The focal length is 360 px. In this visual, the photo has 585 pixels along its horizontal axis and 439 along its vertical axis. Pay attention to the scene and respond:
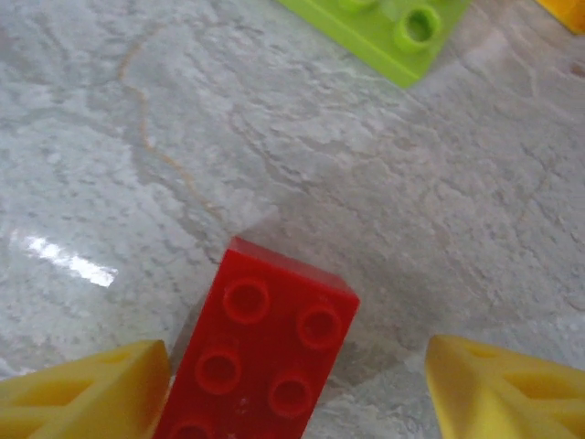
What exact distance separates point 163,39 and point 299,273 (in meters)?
0.066

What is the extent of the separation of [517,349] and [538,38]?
8.8 cm

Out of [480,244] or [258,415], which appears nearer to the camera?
[258,415]

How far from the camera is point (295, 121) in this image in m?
0.092

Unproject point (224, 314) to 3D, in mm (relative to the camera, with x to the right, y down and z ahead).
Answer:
(-15, 20, 75)

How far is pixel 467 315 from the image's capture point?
4.02 inches

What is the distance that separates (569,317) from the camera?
10.5cm

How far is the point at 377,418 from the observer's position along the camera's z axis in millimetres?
102

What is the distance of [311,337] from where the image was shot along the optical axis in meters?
0.076

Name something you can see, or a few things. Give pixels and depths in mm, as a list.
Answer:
- red lego (260,352): 76 mm

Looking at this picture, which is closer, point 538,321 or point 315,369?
point 315,369

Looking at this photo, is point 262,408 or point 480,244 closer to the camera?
point 262,408

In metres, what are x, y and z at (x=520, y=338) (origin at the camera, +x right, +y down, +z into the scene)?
(0.067, 0.035, 0.104)

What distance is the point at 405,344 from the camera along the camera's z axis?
0.101 meters

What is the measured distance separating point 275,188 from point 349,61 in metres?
0.038

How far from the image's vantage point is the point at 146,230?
9.1 centimetres

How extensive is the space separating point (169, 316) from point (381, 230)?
0.061 metres

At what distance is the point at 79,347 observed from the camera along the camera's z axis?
92 mm
